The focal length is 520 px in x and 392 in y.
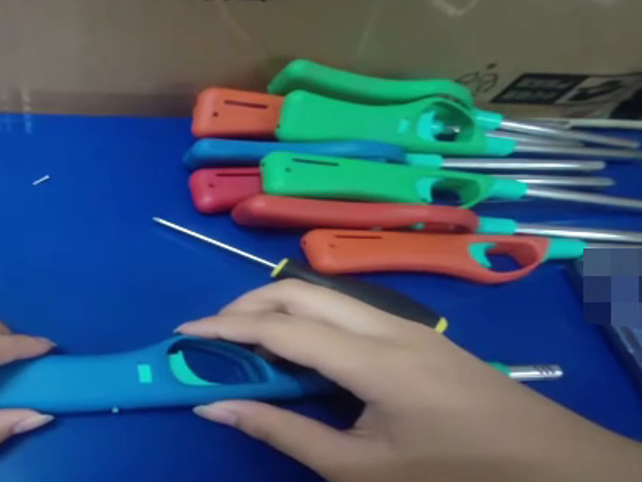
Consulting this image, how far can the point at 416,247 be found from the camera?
0.32 metres

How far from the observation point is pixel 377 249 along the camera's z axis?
0.30m

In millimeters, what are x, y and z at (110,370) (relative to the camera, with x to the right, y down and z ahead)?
(-78, 67, 190)

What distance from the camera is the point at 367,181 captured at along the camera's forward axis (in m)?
0.32

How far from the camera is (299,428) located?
0.644 feet

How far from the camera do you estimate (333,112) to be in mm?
340

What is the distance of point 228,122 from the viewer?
325mm

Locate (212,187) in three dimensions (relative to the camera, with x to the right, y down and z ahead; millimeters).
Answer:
(-57, -40, 299)

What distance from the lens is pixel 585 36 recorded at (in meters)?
0.41

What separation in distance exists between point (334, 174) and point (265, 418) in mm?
175

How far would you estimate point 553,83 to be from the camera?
1.476ft

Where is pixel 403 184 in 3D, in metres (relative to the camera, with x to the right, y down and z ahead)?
(0.039, -0.038, 0.334)

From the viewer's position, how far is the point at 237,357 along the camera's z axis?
0.23 meters

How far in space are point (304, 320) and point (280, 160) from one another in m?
0.13
